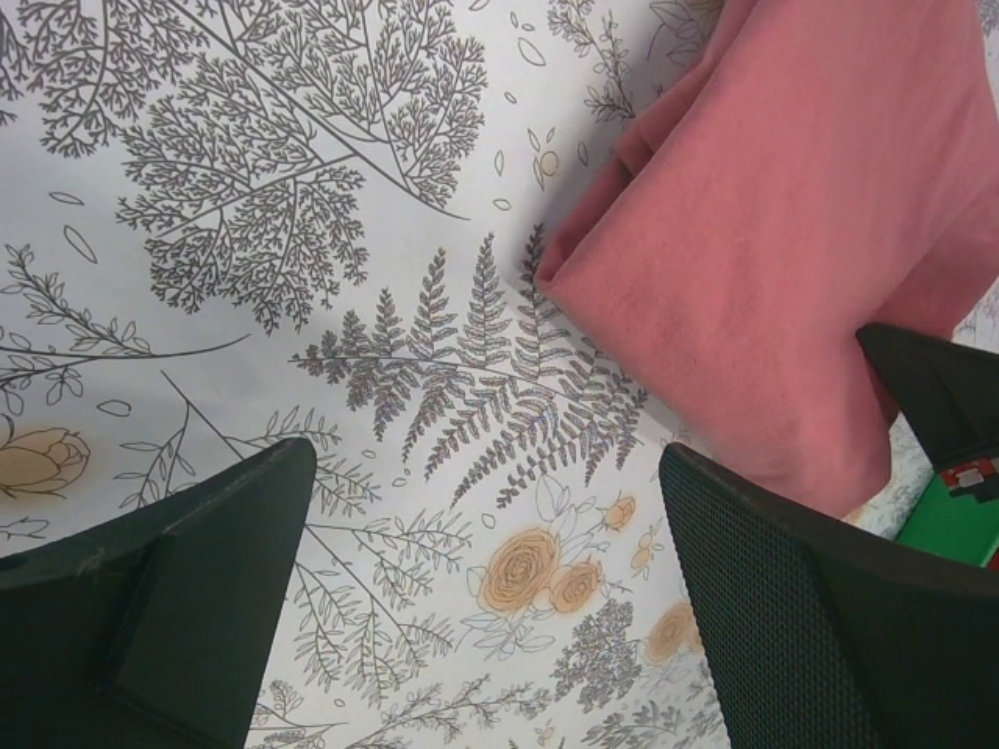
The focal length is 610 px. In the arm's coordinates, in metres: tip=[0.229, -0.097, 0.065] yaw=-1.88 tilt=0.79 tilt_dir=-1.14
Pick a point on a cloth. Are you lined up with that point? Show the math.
Cloth: pixel (803, 195)
Where the gripper would land, going straight down: (385, 389)
Gap right in the picture ≈ 0.153 m
Gap up in the picture ≈ 0.053 m
Picture right, in the arm's axes = (cos(yaw), sin(yaw)) = (cos(-1.88), sin(-1.88)) = (-0.304, -0.953)
Picture up, in the arm's axes = (-sin(yaw), cos(yaw)) = (0.953, -0.304)
Move = gap right × picture right + gap up × picture up = 0.153 × (-0.304, -0.953) + 0.053 × (0.953, -0.304) = (0.004, -0.162) m
New position = tip + move = (0.229, -0.097) + (0.004, -0.162) = (0.233, -0.259) m
Length of the move = √(0.004² + (-0.162)²) = 0.162 m
Lined up (within 0.02 m)? 0.162 ≥ 0.02, so no
